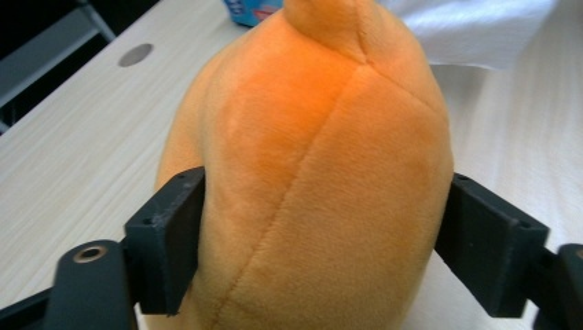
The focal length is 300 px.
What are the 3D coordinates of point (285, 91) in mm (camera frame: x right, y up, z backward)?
(-1, 17, -68)

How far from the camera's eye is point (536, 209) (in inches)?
5.86

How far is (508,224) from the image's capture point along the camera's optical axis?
0.219 ft

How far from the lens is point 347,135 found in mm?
67

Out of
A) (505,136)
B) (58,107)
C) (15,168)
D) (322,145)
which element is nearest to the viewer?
(322,145)

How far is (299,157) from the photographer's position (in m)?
0.067

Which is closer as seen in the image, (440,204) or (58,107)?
(440,204)

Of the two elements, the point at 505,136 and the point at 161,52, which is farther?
the point at 161,52

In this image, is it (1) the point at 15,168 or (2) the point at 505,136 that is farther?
(1) the point at 15,168

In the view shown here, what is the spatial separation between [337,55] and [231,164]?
1.39 inches

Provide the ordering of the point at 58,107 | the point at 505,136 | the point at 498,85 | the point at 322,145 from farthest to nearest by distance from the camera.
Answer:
the point at 58,107 > the point at 498,85 > the point at 505,136 > the point at 322,145

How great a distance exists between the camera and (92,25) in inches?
67.40

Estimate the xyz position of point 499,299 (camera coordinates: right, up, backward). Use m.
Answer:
(0.049, -0.031, -0.069)

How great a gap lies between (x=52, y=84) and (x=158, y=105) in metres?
1.940

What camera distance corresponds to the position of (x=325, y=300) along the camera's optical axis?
6.9cm

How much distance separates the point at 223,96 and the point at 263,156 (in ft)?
0.063

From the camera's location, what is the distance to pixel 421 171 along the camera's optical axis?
7.2 centimetres

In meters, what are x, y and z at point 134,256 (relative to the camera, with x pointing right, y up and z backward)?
(-0.035, -0.020, -0.065)

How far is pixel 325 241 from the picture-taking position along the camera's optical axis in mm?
69

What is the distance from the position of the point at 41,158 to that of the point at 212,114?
1.071ft

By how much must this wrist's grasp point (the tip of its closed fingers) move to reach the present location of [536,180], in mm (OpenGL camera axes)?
(121, -1, -44)

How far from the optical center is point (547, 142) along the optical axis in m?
0.168

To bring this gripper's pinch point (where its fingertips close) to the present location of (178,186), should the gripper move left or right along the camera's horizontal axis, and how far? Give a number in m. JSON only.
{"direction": "left", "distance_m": 0.040}

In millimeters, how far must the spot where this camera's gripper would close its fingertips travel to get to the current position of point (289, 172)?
48

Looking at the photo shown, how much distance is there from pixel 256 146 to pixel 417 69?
0.044 m

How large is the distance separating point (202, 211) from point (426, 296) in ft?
0.385

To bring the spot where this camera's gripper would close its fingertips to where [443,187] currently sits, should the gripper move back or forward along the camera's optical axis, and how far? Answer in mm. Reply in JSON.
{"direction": "back", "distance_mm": 34}
